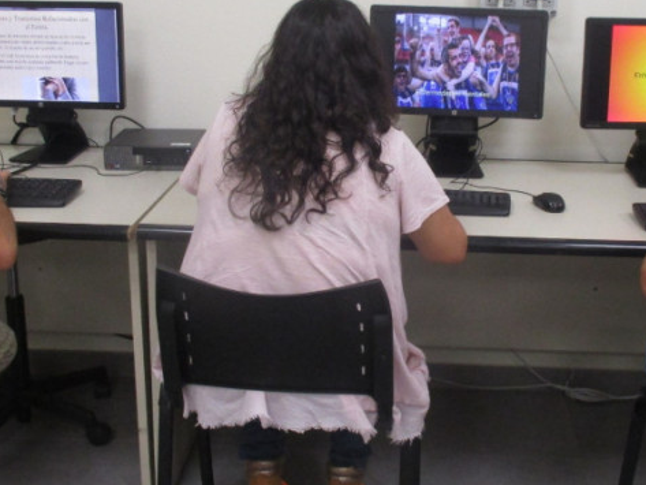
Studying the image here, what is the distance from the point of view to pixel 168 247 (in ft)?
7.19

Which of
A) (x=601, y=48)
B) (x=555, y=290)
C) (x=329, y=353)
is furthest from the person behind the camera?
(x=555, y=290)

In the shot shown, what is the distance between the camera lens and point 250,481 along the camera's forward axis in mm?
1980

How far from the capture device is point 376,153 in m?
1.52

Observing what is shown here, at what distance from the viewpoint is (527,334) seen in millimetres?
2640

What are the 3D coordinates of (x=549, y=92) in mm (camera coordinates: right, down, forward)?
(649, -430, 2422)

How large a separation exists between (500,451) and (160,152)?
3.99 feet

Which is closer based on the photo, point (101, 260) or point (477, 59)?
point (477, 59)

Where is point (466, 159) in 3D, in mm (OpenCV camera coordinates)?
(392, -227, 2330)

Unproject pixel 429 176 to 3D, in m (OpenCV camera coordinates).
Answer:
(0.20, -0.12, 1.59)

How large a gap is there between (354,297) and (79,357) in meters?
1.66

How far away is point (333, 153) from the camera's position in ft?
5.01

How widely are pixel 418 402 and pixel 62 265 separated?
4.81 feet

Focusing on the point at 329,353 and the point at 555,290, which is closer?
the point at 329,353

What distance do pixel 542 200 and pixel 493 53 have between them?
18.0 inches

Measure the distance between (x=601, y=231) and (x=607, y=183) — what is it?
0.42m

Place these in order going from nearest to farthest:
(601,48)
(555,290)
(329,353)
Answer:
(329,353)
(601,48)
(555,290)

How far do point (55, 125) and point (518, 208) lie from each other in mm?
1345

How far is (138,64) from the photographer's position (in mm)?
2524

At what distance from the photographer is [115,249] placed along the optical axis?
269cm

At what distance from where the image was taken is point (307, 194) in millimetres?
1505

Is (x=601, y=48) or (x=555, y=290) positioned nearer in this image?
(x=601, y=48)

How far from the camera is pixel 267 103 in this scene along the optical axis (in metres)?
1.54
